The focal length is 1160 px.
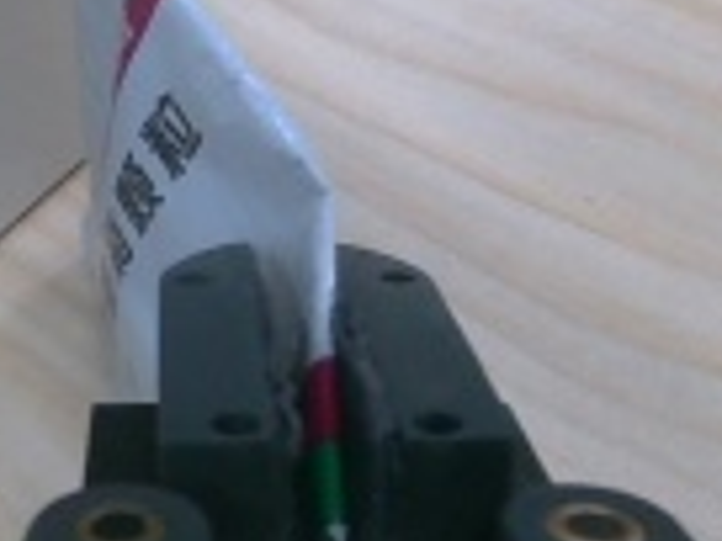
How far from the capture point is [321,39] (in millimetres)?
197

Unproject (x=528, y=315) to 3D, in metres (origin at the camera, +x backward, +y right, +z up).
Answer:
(-0.166, 0.022, -0.006)

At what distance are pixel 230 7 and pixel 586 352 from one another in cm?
8.6

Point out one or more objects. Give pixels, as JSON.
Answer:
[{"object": "sachet", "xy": [188, 140]}]

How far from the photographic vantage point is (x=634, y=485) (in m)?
0.15

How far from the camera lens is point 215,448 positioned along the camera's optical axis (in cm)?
7.6

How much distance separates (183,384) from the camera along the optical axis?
8.2 cm

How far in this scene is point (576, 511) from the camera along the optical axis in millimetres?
73

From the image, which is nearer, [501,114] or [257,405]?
[257,405]

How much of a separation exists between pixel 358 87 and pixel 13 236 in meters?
0.06

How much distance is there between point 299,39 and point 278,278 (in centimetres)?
10.6

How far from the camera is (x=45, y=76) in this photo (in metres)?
0.16

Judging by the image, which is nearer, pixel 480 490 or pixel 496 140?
pixel 480 490

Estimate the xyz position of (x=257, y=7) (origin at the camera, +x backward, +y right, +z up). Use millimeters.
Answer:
(-200, -19, 46)

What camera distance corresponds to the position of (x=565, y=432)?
15.6cm

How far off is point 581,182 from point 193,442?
11.5 centimetres

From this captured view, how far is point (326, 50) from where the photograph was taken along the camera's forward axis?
0.20 metres
